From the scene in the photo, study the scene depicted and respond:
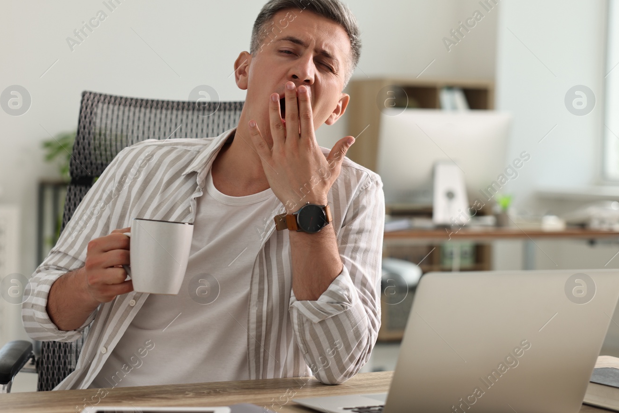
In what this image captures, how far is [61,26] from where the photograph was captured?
3.93 m

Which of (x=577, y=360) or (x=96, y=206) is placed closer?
(x=577, y=360)

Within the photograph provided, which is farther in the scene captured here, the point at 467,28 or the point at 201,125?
the point at 467,28

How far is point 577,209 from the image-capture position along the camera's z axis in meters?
4.86

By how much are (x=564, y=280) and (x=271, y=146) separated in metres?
0.56

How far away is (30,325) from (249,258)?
35 centimetres

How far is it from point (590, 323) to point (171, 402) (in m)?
0.48

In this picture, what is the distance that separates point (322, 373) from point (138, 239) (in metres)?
0.32

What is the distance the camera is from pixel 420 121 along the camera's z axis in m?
3.21

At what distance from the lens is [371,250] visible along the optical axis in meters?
1.28

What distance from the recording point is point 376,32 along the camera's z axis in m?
4.86

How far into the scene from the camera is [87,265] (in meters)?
1.04

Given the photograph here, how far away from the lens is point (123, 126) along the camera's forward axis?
1.55 m

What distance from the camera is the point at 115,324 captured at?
1.23 m

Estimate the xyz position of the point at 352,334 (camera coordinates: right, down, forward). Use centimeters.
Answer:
(6, 18, 112)

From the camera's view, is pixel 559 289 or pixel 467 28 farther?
pixel 467 28

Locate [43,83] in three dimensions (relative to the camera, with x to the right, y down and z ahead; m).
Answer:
(-1.33, -0.61, 3.91)

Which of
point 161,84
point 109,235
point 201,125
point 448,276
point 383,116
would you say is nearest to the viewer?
point 448,276

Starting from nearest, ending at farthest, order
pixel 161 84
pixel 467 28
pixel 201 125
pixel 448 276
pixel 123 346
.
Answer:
pixel 448 276, pixel 123 346, pixel 201 125, pixel 161 84, pixel 467 28

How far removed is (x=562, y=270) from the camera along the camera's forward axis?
32.7 inches

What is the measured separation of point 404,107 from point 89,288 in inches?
154

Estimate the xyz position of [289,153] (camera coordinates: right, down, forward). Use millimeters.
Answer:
(-30, -81, 1193)

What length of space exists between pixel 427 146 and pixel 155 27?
1746 millimetres
